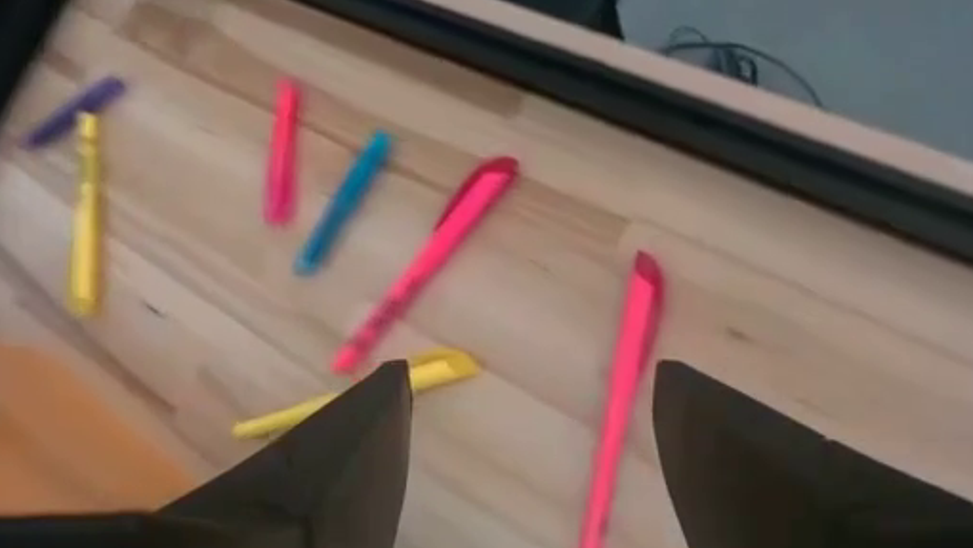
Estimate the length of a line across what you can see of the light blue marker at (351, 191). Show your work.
Physical span ≈ 8.8 cm
Edges: (302, 273), (386, 134)
Span in pixels = √((386 − 302)² + (273 − 134)²) = 162 px
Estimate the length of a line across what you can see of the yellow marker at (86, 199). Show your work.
Physical span ≈ 13.5 cm
Edges: (82, 316), (90, 113)
Span in pixels = √((90 − 82)² + (316 − 113)²) = 203 px
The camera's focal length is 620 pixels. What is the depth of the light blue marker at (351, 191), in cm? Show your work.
Distance from the camera = focal length × physical span / span in pixels = 620 × 8.8 / 162 = 33.7 cm
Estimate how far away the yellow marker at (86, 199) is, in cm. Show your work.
Distance from the camera = focal length × physical span / span in pixels = 620 × 13.5 / 203 = 41.2 cm
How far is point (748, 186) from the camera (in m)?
0.271
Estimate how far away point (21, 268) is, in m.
0.404
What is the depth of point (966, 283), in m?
0.239
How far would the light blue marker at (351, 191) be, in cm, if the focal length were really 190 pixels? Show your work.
Distance from the camera = focal length × physical span / span in pixels = 190 × 8.8 / 162 = 10.3 cm
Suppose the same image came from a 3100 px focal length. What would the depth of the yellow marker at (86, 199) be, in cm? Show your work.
Distance from the camera = focal length × physical span / span in pixels = 3100 × 13.5 / 203 = 206.2 cm
